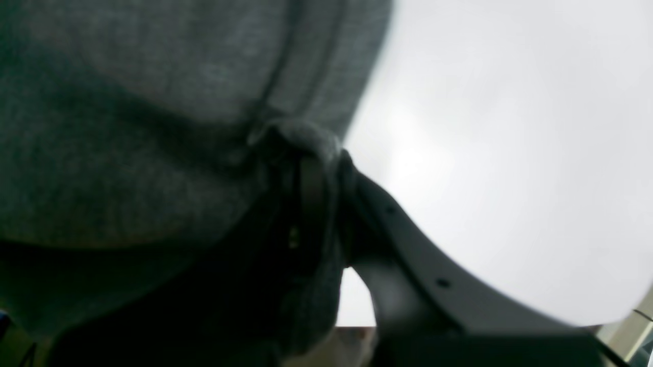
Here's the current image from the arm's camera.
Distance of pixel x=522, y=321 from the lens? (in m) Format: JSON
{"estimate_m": 0.050}
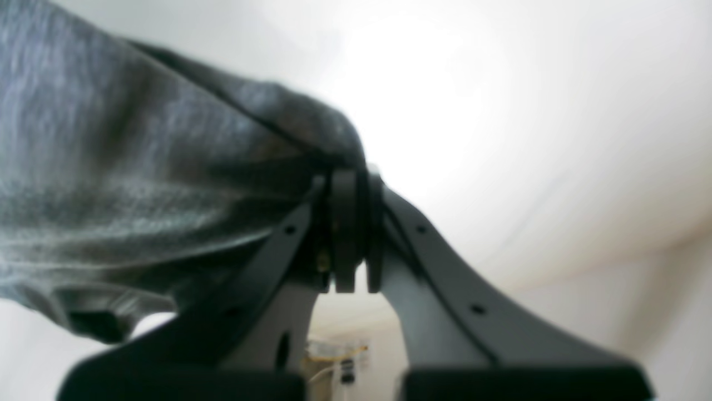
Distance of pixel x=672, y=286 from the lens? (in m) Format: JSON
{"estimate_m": 1.232}
